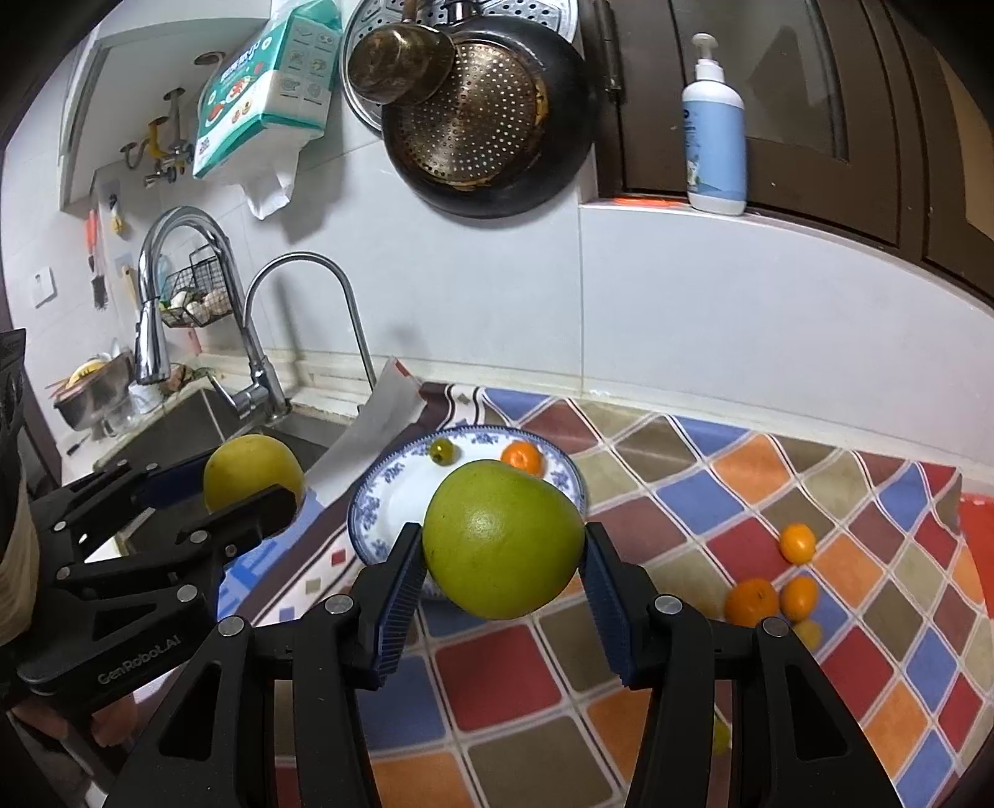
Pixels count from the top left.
<question>Teleop here, how wide is the brighter green fruit at pixel (502, 537) so I can set the jaws in mm?</question>
<answer>44 millimetres</answer>
<question>For the log: distance between the plate at pixel (395, 492) and the orange at pixel (750, 601) in mm?</question>
<answer>324 millimetres</answer>
<question>Compute the depth of the plate at pixel (395, 492) in camera coordinates. Give it in mm.</question>
<answer>366 millimetres</answer>
